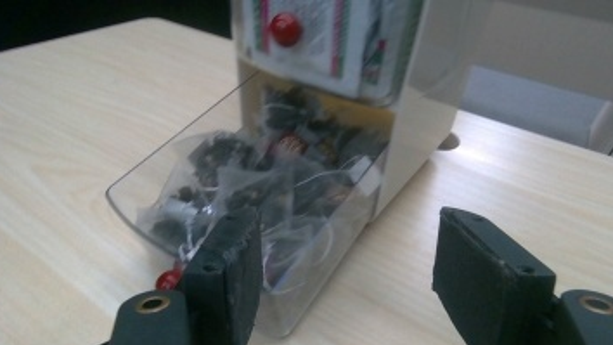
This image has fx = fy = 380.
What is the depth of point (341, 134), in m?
0.26
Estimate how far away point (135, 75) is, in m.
0.46
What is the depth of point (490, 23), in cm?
133.0
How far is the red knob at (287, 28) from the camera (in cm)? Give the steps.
Actual size ≈ 1.5 cm
Endpoints: (273, 36), (299, 23)
Apparent size = √((299 − 273)² + (36 − 23)²) = 29 px
Depth = focal length × actual size / apparent size = 380 × 1.5 / 29 = 19.7 cm
